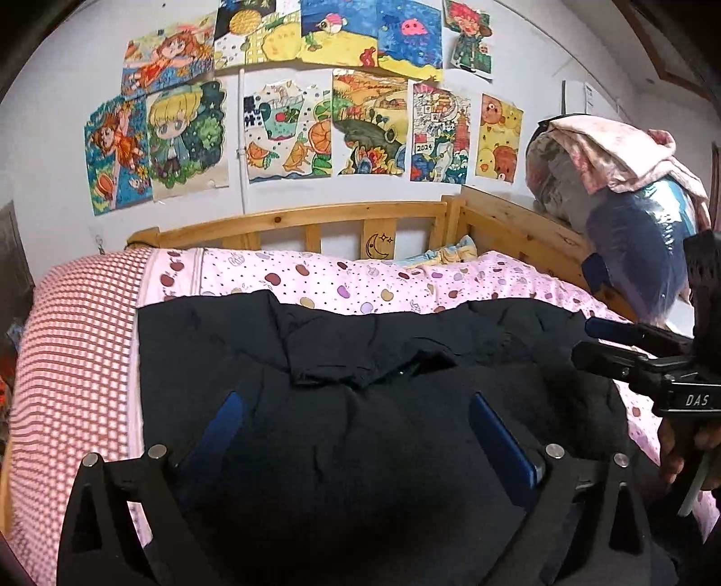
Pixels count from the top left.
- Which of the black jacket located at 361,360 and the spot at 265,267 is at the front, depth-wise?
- the black jacket located at 361,360
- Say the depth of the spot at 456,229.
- 952mm
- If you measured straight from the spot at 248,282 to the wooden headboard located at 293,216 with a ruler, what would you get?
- 544mm
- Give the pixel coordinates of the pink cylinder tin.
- pink cylinder tin not found
